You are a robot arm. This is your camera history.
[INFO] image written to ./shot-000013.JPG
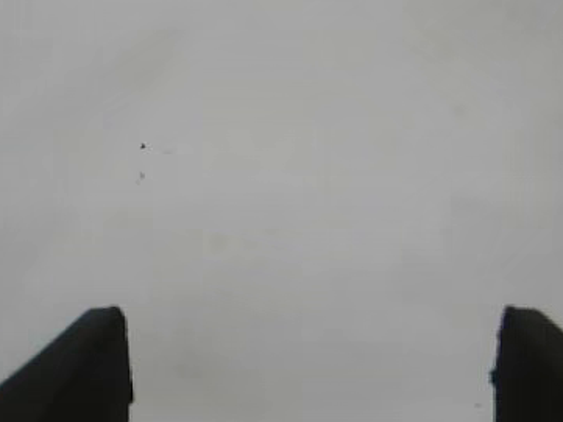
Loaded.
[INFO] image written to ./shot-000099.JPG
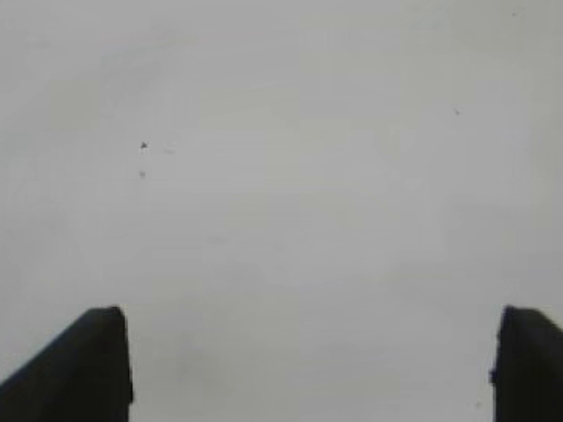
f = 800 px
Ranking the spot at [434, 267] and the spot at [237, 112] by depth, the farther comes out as the spot at [237, 112].
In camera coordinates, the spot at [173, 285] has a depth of 388 mm.
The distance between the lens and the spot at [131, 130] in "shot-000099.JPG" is 440 mm.
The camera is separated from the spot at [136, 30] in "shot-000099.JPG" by 483 mm.
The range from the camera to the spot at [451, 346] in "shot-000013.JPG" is 362 mm.
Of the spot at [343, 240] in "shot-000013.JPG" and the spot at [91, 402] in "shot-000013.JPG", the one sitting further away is the spot at [343, 240] in "shot-000013.JPG".
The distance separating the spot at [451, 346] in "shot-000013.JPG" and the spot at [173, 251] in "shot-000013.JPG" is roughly 140 mm.
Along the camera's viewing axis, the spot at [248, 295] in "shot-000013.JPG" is 382 mm out.
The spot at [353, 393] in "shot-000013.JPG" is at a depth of 353 mm.
